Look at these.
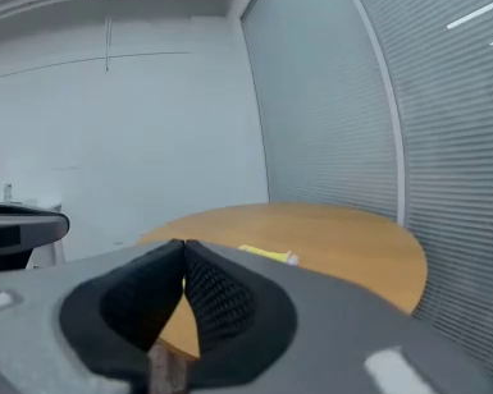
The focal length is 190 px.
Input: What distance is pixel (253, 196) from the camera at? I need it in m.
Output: Somewhere near 1.93 meters.
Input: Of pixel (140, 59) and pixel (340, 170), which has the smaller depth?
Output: pixel (340, 170)
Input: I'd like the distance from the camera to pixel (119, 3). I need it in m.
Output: Pixel (119, 3) sits about 1.12 meters away.
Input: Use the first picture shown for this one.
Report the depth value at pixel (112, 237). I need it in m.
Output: Looks like 1.54 meters.
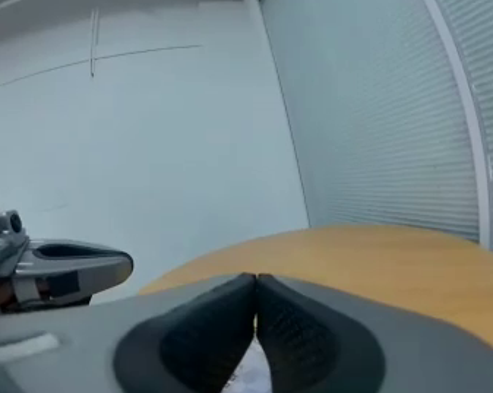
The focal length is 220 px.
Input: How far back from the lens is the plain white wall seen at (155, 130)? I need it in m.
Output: 1.52 meters, roughly.
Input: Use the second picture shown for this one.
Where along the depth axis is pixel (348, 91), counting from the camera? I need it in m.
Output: Around 0.88 meters.
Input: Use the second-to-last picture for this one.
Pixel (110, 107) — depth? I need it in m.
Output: It's roughly 1.34 meters from the lens.
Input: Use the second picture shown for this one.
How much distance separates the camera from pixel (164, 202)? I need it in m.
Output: Maybe 1.54 meters.
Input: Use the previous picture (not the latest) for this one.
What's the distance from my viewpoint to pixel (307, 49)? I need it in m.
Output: Roughly 1.00 meters from the viewpoint.
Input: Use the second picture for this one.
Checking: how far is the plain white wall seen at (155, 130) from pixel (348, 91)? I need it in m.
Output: Close to 1.31 meters.
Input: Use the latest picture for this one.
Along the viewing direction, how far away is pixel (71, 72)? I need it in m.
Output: It's about 1.35 meters away.
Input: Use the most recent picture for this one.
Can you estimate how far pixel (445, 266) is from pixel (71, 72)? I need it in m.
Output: Roughly 2.42 meters.
